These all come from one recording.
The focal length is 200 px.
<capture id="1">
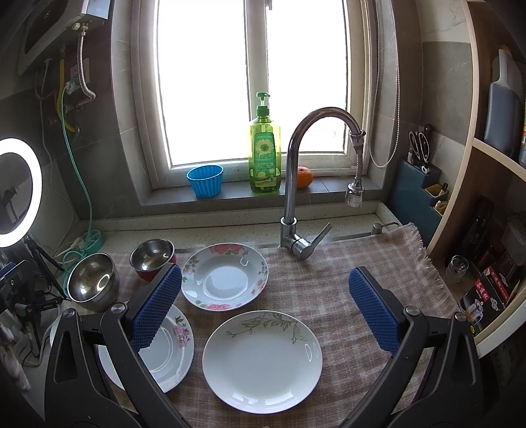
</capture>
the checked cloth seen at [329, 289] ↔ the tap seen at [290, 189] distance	21.9 cm
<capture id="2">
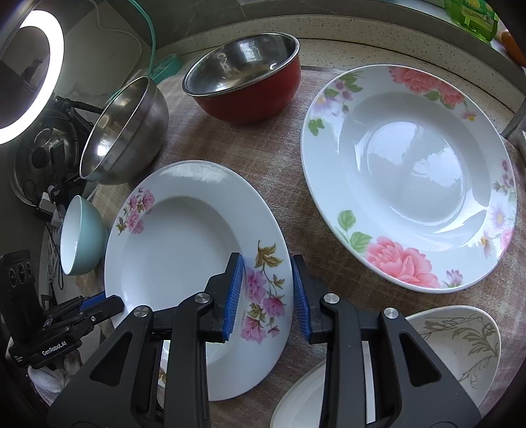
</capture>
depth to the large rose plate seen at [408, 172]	12.3 cm
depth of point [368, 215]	10.9 cm
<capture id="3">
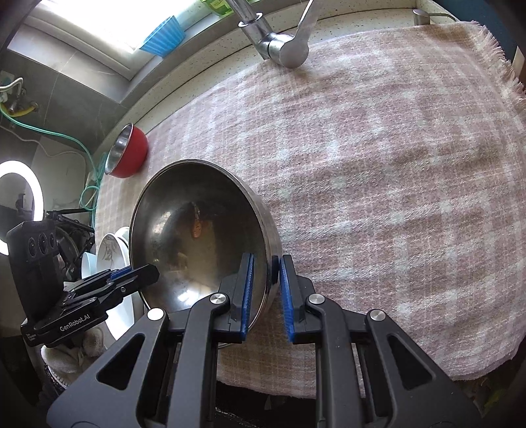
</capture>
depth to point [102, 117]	43.7 cm
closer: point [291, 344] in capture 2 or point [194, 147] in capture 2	point [291, 344] in capture 2
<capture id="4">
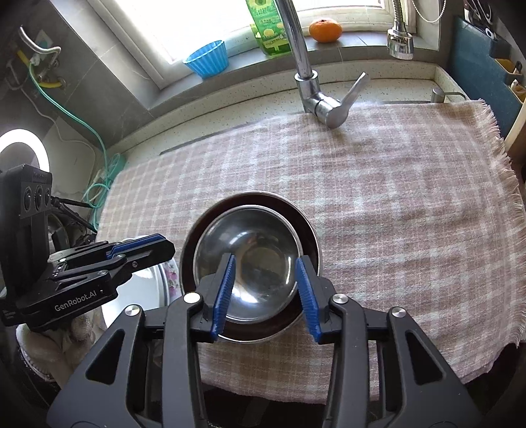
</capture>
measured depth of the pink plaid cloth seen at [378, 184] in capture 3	15.1 cm
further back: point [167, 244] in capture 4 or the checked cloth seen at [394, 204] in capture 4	the checked cloth seen at [394, 204] in capture 4
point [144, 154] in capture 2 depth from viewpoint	18.4 cm
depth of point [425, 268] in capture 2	8.0 cm
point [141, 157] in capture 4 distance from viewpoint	52.9 cm
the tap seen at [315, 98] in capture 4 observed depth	27.4 cm
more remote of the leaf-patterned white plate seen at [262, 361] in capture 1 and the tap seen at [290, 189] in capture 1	the tap
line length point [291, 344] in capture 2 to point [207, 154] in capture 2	18.1 cm
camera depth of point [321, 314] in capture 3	6.8 cm
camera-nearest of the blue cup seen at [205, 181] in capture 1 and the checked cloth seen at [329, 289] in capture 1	the checked cloth
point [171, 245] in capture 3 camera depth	18.0 cm
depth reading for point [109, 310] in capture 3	25.4 cm
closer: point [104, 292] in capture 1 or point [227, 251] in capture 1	point [104, 292] in capture 1
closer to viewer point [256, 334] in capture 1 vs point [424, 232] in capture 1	point [256, 334] in capture 1
